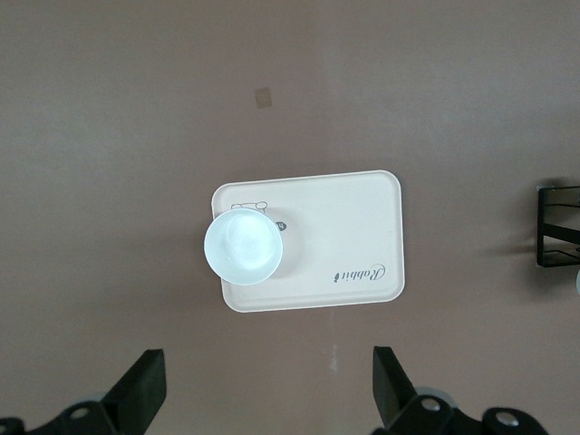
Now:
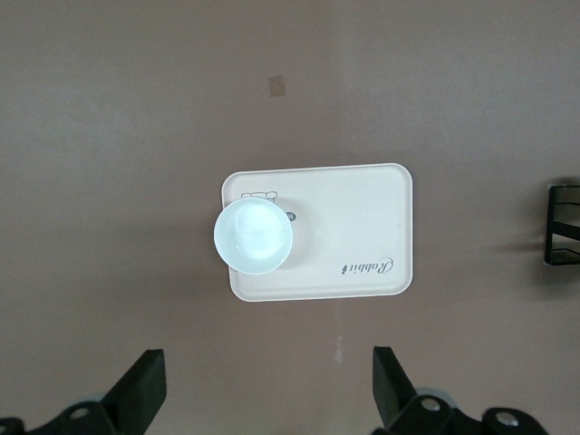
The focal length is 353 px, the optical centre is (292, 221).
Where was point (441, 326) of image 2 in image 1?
[436, 332]
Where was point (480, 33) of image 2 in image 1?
[462, 40]
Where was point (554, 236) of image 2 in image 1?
[545, 238]
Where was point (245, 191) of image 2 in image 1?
[235, 202]
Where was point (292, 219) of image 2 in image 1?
[282, 229]
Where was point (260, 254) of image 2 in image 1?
[251, 264]
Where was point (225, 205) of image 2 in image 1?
[215, 216]
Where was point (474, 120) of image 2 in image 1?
[460, 125]
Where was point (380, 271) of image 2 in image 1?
[372, 278]
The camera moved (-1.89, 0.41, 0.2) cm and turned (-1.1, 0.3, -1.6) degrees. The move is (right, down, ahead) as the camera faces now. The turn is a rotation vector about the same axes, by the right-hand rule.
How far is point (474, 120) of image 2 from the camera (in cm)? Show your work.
Same point in image 1: (460, 125)
Lens distortion: small
Corrected for the turn = (460, 125) rotated by (1.1, -0.3, 1.6) degrees = (461, 123)
Shift in x = 461 - 474 = -13 px
Pixels from centre = 461 - 292 = 169 px
Depth = (focal length * move right - pixels from centre * move ahead) / shift = (353 * (-1.89) - 169 * 0.2) / (-13) = (-667.17 - 33.8) / (-13) = -700.97 / (-13) = 53.9 cm
